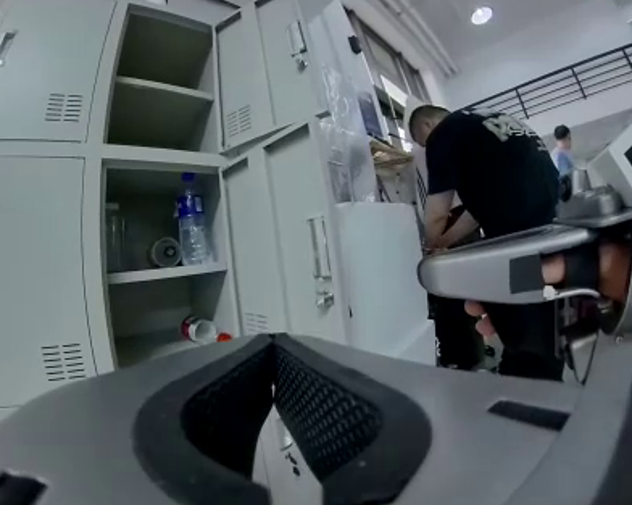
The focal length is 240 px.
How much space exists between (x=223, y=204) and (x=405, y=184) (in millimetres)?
1468

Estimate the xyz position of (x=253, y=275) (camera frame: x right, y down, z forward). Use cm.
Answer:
(-11.8, 4.5, 46.0)

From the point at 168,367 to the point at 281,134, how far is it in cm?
38.3

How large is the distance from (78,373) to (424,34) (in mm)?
6634

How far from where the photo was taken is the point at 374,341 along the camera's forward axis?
755 millimetres

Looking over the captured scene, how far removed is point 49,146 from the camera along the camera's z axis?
236mm

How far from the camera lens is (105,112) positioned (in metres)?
0.303

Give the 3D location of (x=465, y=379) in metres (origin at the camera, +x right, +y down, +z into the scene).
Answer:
(0.049, 0.042, 0.073)

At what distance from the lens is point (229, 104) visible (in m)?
0.487

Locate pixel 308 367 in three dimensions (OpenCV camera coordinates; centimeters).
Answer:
(-0.2, 4.2, 8.8)

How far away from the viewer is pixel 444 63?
4935 mm

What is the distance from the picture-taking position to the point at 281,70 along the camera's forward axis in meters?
0.426

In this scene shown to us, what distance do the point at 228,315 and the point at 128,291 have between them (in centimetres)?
35.6

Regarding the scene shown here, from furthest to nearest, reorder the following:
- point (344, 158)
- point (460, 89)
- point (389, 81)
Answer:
point (460, 89) > point (389, 81) > point (344, 158)

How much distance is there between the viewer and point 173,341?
58.9 cm

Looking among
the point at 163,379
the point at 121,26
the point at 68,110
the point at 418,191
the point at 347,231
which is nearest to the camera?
the point at 163,379

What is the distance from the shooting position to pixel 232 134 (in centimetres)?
48.6

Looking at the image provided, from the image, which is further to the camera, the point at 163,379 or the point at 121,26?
the point at 121,26

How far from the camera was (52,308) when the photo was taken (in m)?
0.249

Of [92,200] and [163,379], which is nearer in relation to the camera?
[163,379]

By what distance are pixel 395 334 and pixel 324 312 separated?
57.7 centimetres

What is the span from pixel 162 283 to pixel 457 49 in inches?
303.06

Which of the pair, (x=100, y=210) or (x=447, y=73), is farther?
(x=447, y=73)
